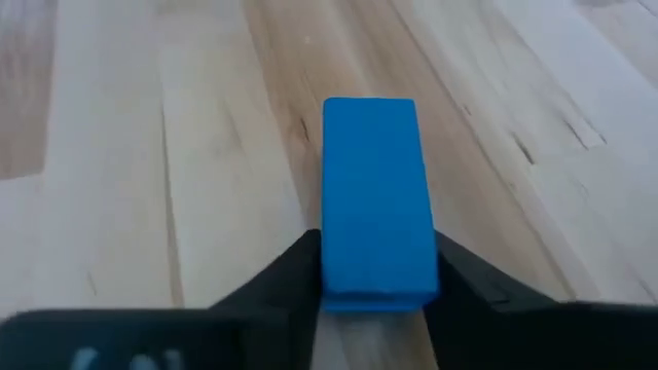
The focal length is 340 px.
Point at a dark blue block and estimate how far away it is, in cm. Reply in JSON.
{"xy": [380, 275], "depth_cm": 8.1}
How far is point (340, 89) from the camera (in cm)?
14.5
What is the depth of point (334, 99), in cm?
10.4
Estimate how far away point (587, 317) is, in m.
0.039
